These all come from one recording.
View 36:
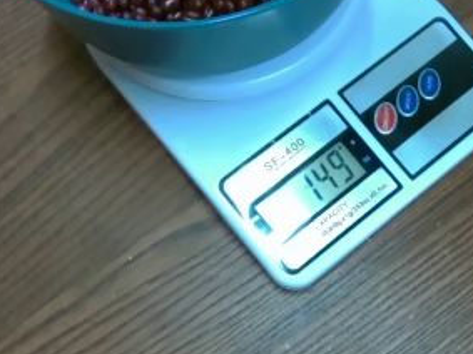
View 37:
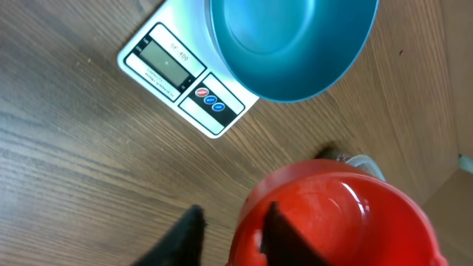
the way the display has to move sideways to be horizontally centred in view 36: left.
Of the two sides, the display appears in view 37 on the left.
